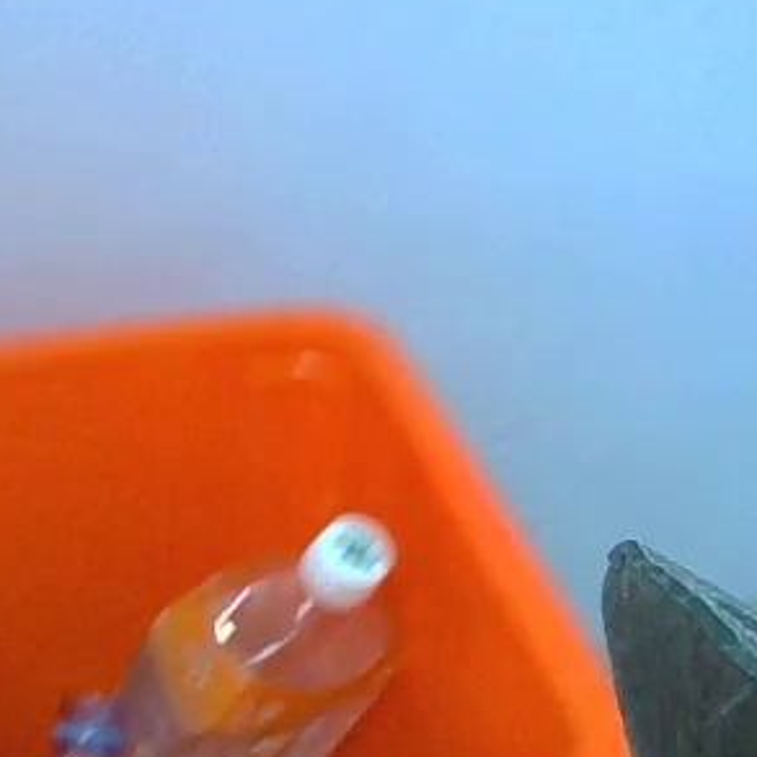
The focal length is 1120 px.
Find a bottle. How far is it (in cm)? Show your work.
Pixel: (259, 667)
Edges: (133, 745), (381, 613)
Span in pixels = √((381 - 133)² + (745 - 613)²) = 281 px
True span ≈ 11.6 cm
Depth = focal length · true span / span in pixels = 1120 · 11.6 / 281 = 46.2 cm
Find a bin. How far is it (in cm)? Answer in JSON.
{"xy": [122, 458], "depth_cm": 53.3}
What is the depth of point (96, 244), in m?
0.560
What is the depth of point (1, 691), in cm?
57.0
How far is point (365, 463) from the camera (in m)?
0.503
